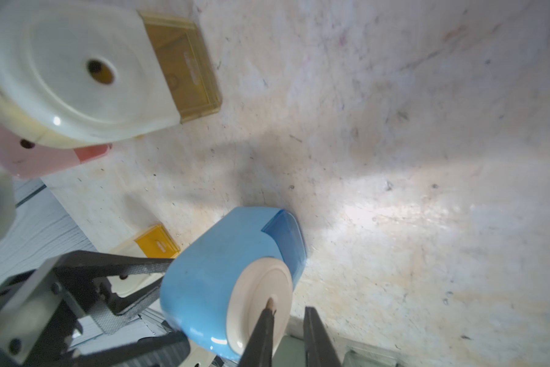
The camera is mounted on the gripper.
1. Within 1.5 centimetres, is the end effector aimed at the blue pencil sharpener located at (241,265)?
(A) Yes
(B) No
B
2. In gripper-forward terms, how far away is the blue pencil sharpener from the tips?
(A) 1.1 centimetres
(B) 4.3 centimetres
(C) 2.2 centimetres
C
